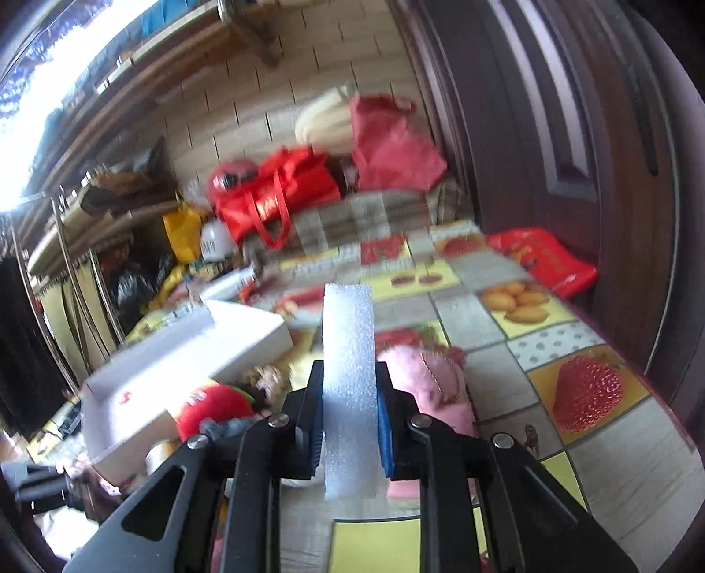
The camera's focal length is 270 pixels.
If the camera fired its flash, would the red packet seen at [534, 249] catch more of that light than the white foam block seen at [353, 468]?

no

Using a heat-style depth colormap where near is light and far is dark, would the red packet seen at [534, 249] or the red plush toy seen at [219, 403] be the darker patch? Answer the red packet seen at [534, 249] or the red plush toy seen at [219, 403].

the red packet

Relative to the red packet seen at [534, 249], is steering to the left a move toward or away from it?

away from

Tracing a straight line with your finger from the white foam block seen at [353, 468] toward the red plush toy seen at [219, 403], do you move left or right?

left

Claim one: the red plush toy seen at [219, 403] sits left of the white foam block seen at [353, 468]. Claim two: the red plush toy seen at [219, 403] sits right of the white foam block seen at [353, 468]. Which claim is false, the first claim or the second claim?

the second claim

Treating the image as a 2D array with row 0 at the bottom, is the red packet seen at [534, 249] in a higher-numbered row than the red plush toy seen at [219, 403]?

yes

